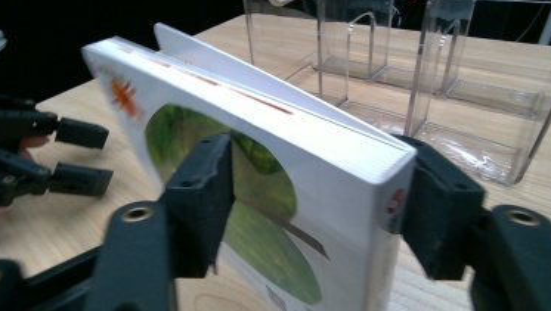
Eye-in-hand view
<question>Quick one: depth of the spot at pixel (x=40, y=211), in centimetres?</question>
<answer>26.4 centimetres, roughly.</answer>
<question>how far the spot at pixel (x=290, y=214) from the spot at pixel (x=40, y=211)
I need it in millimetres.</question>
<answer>254 millimetres or so.</answer>
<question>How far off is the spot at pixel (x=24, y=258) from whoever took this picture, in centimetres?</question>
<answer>22.8 centimetres.</answer>
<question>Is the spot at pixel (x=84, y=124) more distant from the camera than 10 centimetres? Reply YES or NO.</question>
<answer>YES</answer>
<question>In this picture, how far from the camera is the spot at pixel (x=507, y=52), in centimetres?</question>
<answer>It's 37.6 centimetres away.</answer>
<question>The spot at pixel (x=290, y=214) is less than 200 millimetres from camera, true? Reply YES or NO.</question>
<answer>YES</answer>
